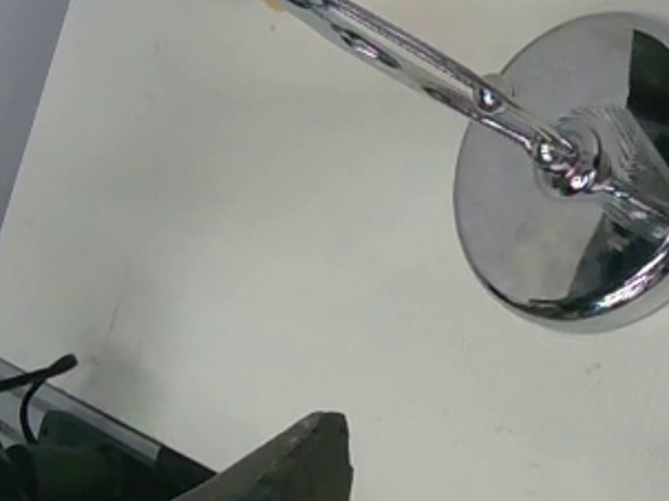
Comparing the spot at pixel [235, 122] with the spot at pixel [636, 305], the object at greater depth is the spot at pixel [235, 122].
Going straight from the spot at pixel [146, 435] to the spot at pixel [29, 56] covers 15.8in.
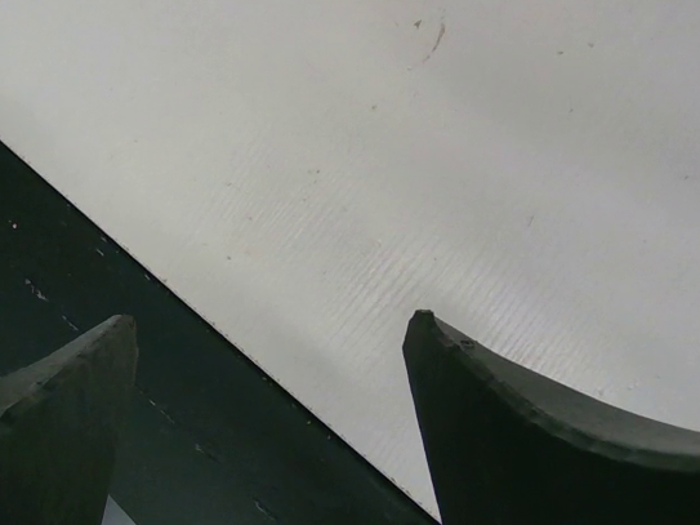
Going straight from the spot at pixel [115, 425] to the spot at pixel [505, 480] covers 3.4in.
